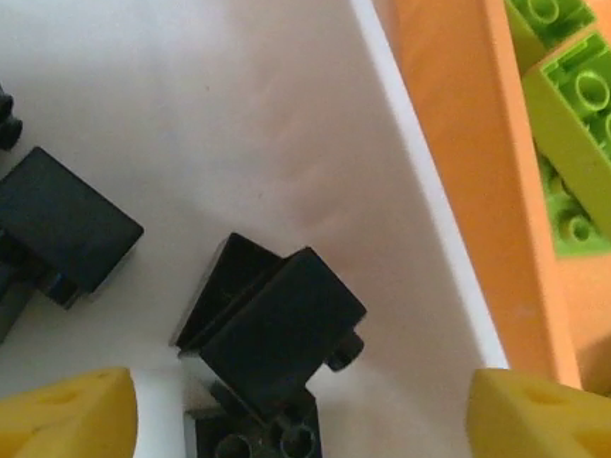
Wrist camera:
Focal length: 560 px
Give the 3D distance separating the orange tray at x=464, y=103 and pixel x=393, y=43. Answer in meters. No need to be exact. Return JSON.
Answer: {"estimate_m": 0.06}
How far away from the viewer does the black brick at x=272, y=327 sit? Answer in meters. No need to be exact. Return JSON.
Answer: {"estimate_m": 0.11}
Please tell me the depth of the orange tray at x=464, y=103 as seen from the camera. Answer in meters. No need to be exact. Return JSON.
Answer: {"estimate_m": 0.15}
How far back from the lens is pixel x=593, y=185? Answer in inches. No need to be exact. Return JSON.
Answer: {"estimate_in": 7}
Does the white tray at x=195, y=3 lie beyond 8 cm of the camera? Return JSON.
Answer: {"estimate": true}
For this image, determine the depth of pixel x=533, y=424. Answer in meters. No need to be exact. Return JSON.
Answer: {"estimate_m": 0.07}
